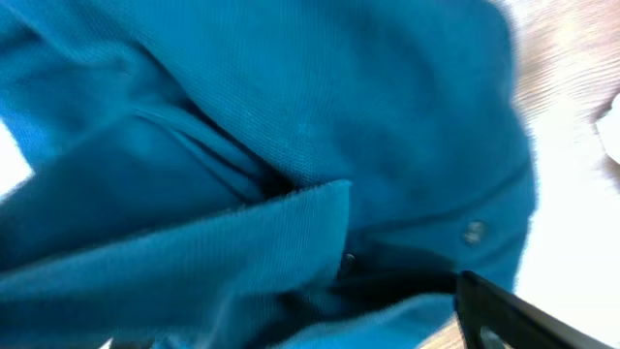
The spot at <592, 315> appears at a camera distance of 12.3in.
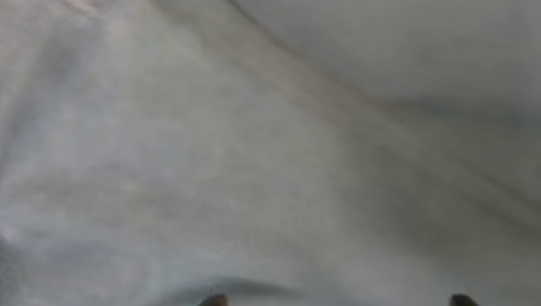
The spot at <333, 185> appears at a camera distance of 6.7in.
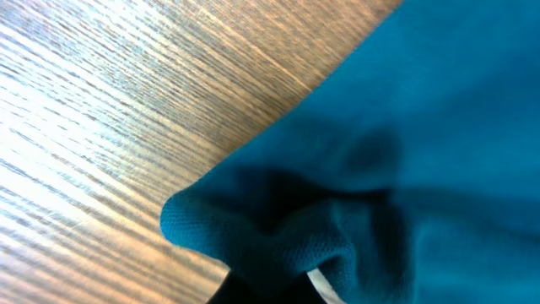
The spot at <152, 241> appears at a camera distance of 4.2in.
